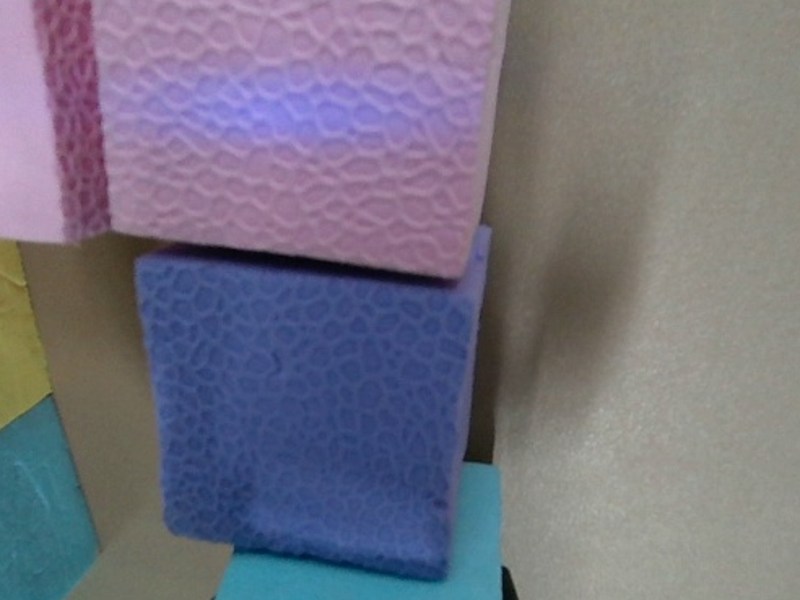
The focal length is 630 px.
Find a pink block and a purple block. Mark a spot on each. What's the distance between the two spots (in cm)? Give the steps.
Pink block: pixel (300, 119), depth ≈ 9.2 cm
Purple block: pixel (314, 381), depth ≈ 11.1 cm
Difference across the image ≈ 3.8 cm
Depth difference = 11.1 - 9.2 = 1.9 cm
Distance = sqrt(difference across the image^2 + depth difference^2) = sqrt(3.8^2 + 1.9^2) = 4.2 cm
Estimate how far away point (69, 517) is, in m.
0.200
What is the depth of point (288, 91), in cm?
9.0
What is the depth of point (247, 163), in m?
0.096
